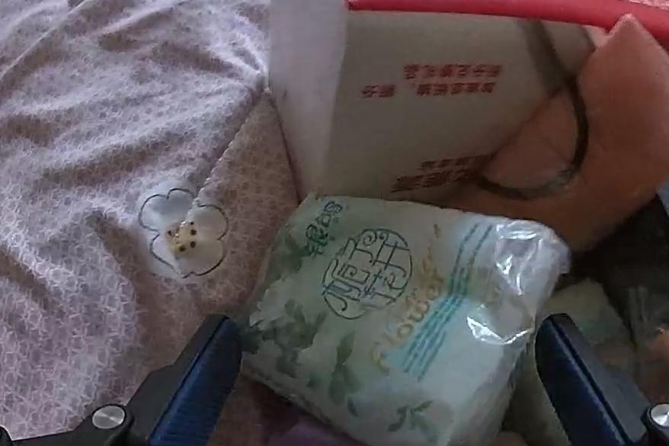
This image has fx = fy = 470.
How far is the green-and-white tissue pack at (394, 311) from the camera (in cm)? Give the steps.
True size: about 5.6 cm
Endpoints: (344, 433), (438, 209)
Size in the image = sqrt((438 - 344)^2 + (433 - 209)^2) = 243 px
Distance = focal length * true size / size in the image = 470 * 5.6 / 243 = 10.8 cm
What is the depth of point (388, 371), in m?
0.095
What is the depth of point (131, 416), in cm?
7.1
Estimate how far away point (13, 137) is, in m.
0.127
